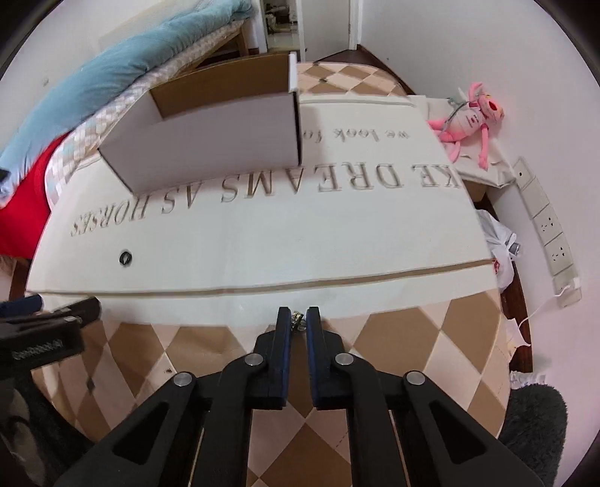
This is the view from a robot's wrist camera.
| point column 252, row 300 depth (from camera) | 13.9cm. |
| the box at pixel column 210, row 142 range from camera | 15.3cm. |
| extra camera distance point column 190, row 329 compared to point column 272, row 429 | 2.8cm. |
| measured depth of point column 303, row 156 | 19.2cm. |
